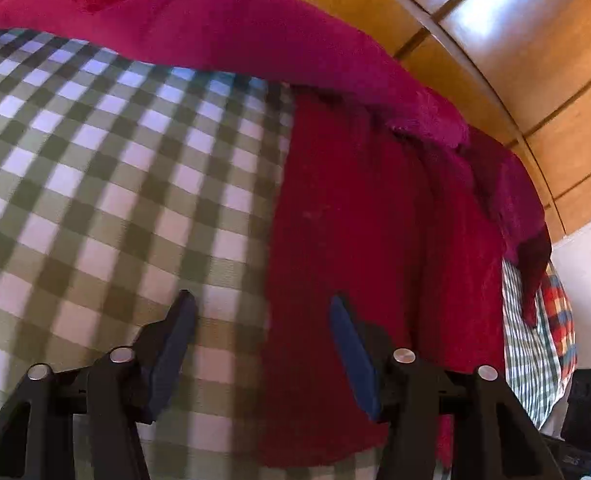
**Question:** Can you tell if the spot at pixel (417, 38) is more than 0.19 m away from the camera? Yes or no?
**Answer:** Yes.

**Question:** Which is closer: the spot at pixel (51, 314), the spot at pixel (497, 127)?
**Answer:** The spot at pixel (51, 314), it seems.

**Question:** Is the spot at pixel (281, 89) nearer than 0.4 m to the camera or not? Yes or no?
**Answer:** Yes.

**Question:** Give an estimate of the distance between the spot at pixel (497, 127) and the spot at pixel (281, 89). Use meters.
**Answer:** Looks like 0.698 m.

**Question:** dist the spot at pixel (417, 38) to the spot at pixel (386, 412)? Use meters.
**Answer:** Roughly 0.616 m in a straight line.

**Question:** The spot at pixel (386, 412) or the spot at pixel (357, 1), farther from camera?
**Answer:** That would be the spot at pixel (357, 1).

